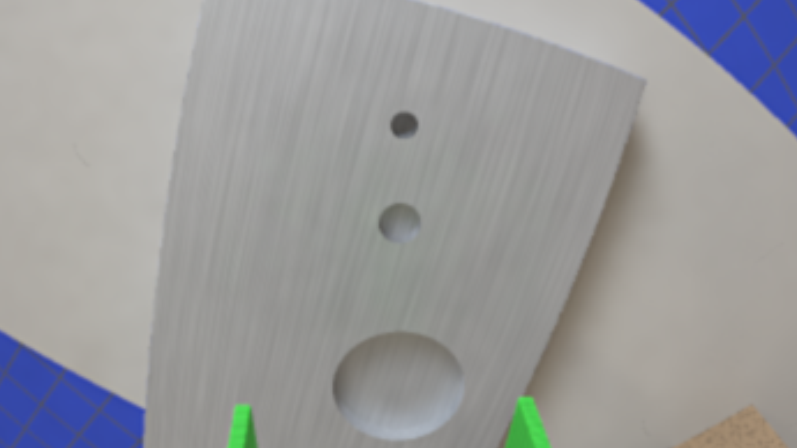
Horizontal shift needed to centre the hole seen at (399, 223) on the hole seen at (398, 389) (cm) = 5.6
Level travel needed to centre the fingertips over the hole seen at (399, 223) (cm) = 3.6
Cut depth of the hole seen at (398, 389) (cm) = 0.6
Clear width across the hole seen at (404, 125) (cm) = 0.8
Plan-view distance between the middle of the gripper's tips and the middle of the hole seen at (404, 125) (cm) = 6.4
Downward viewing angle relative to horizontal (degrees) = 72
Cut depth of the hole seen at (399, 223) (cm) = 0.6
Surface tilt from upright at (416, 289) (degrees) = 90
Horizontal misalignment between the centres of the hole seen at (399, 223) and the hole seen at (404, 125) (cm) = 2.8
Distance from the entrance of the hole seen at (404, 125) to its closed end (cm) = 1.0
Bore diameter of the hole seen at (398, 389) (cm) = 4.3
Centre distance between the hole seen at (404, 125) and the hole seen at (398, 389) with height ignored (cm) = 8.4
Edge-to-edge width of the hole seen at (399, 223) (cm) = 1.2
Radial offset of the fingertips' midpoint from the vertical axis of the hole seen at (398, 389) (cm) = 2.1
